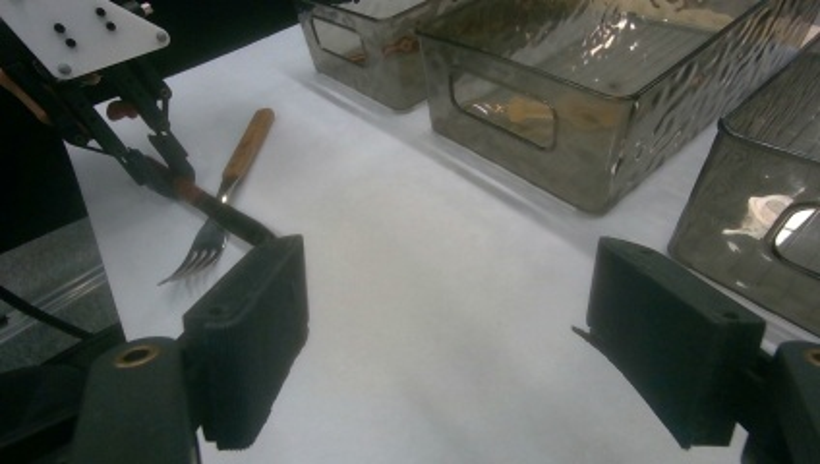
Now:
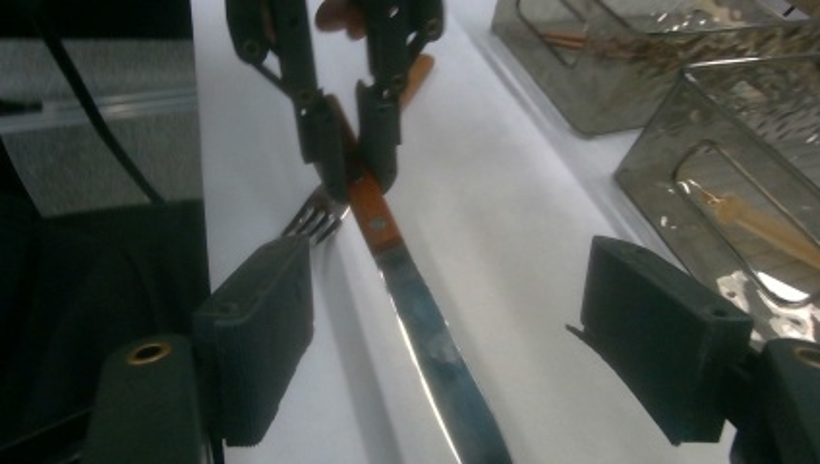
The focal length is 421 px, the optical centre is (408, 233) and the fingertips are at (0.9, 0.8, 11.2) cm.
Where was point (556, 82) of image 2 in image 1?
[368, 82]
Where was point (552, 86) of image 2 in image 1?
[368, 87]
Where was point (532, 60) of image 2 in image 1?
[349, 77]
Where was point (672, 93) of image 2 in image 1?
[422, 50]
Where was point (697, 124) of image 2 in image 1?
[443, 64]
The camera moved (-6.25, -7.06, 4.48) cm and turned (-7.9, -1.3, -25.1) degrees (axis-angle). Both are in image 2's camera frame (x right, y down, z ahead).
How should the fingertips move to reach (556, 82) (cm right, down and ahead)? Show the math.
In image 1: (368, 82)
Lens distortion: small
Without the rotation = (368, 82) rotated by (7.9, 1.3, 25.1) degrees = (460, 14)
Parallax in x = 460 - 556 = -96 px
Pixels from centre = 460 - 408 = 52 px
Depth = (focal length × move right - pixels from centre × move ahead) / parallax = (421 × (-6.25) - 52 × 4.48) / (-96) = (-2631.25 - 232.96) / (-96) = -2864.21 / (-96) = 29.8 cm
Right of the camera = (x - centre x) × depth / focal length = (556 - 408) × 29.8 / 421 = 10.5 cm
Down from the camera = (y - centre y) × depth / focal length = (82 - 233) × 29.8 / 421 = -10.7 cm
From the fingertips = (right, down, depth) - fingertips = (10.5, -10.7, 29.8) - (0.9, 0.8, 11.2) = (9.6, -11.5, 18.6) cm
Would the fingertips close on that exact spot? no
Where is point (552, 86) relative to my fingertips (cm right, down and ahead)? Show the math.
In image 1: (368, 87)
Lens distortion: small
Without the rotation = (368, 87) rotated by (7.9, 1.3, 25.1) degrees = (458, 19)
Parallax in x = 458 - 552 = -94 px
Pixels from centre = 458 - 408 = 50 px
Depth = (focal length × move right - pixels from centre × move ahead) / parallax = (421 × (-6.25) - 50 × 4.48) / (-94) = (-2631.25 - 224) / (-94) = -2855.25 / (-94) = 30.4 cm
Right of the camera = (x - centre x) × depth / focal length = (552 - 408) × 30.4 / 421 = 10.4 cm
Down from the camera = (y - centre y) × depth / focal length = (86 - 233) × 30.4 / 421 = -10.6 cm
From the fingertips = (right, down, depth) - fingertips = (10.4, -10.6, 30.4) - (0.9, 0.8, 11.2) = (9.5, -11.4, 19.2) cm
Would the fingertips close on that exact spot? no
